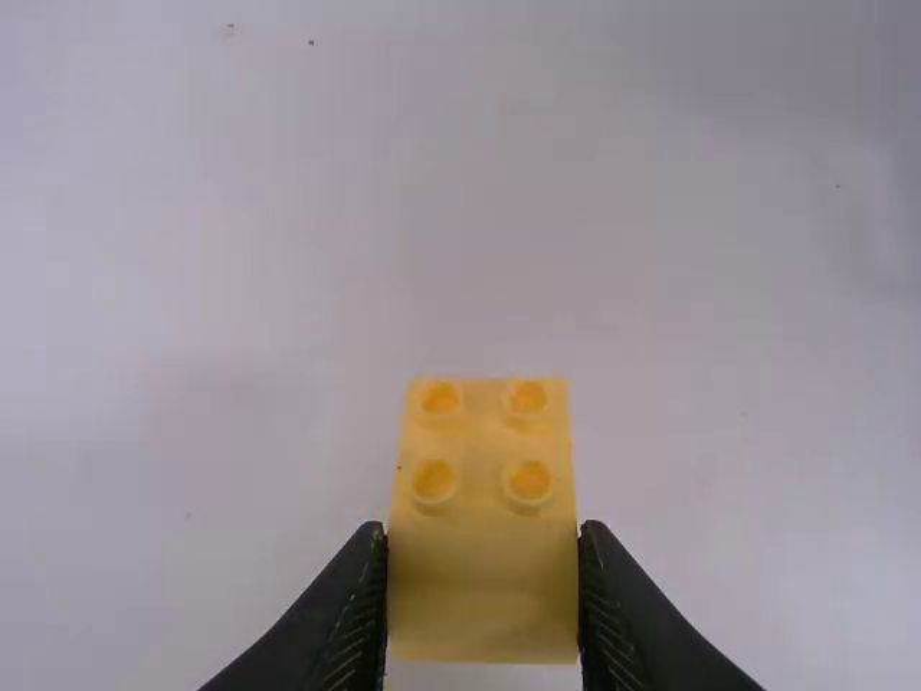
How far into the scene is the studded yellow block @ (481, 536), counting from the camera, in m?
About 0.090 meters
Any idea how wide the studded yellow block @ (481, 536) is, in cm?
About 3.0 centimeters
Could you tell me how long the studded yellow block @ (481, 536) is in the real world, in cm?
About 4.7 centimeters
